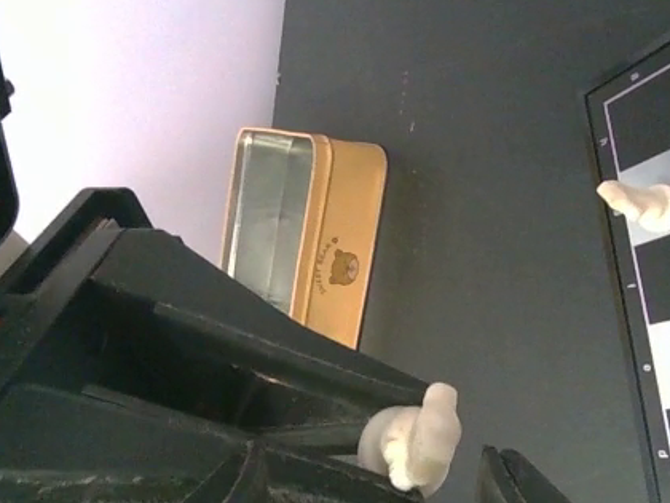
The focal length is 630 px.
Relative to the camera, point (399,468) sits at a depth of 10.8 centimetres.
The distance from the camera to point (605,479) is 26.3 centimetres.
The estimated depth of the dark counter at (457,120) from the camera is 38.0 centimetres.
In this image, point (256,71) is behind point (268,277) by roughly 12.3 centimetres.
